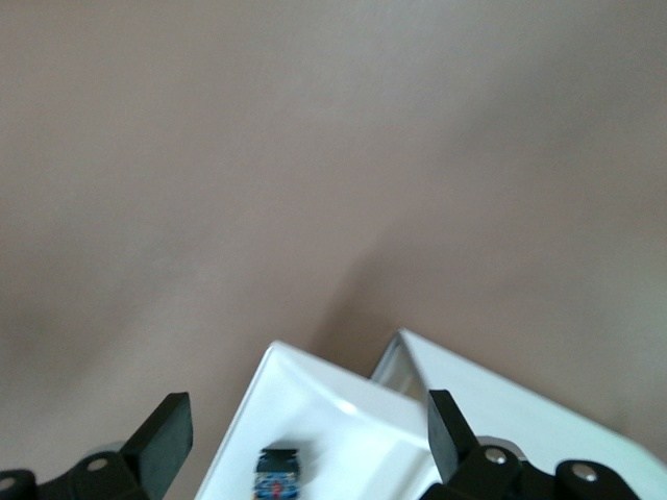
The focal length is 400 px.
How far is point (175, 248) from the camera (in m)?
0.453
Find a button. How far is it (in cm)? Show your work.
Location: (275, 475)
Edges: (255, 474), (299, 474)
Apparent span = 299 − 255 = 44 px
Physical span ≈ 3.5 cm
Depth = focal length × physical span / apparent span = 400 × 3.5 / 44 = 31.8 cm
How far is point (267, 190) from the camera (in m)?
0.444
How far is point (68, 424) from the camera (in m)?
0.494
